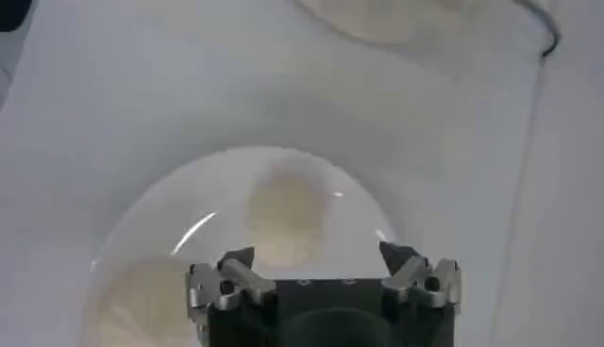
Can you tell how far the spot at (8, 116) is from the camera? Give it in inches. Leave out the unit.

9.8

How far does the camera sit from the plate near (169, 226)? Give it in inches. Leave out the unit. If something is missing from the image, reply "skip".

11.3

The baozi near (285, 219) is less than 20 in from camera, true? Answer yes or no. If something is missing from the image, reply "skip".

Yes

